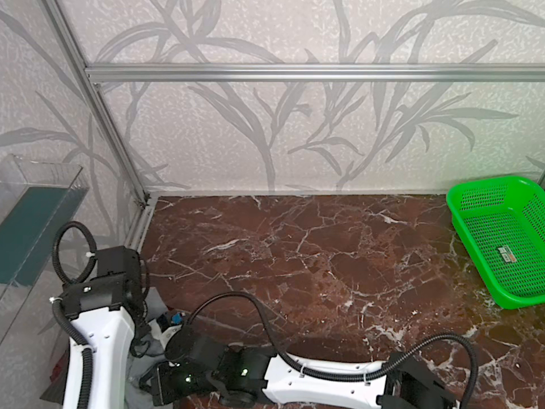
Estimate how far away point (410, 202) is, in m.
1.235
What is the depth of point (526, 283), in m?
1.048
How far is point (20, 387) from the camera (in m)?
0.797
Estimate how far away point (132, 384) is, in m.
0.744
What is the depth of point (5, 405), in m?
0.760
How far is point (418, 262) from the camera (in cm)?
109.7
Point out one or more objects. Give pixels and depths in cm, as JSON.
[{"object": "green plastic basket", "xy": [520, 248], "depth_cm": 111.5}]
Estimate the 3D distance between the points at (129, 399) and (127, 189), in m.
0.679
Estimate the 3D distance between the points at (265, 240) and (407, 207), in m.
0.424
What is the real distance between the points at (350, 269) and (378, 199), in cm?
26.8
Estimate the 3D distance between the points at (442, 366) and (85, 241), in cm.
74.0
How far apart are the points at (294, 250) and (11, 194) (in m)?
0.618
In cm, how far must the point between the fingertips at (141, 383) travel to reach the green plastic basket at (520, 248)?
95.6
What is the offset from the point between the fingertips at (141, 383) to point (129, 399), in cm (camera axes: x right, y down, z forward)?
-1.4, 2.2, -1.6
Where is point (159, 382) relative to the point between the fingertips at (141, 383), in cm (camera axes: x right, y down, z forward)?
6.6, -3.1, -8.3
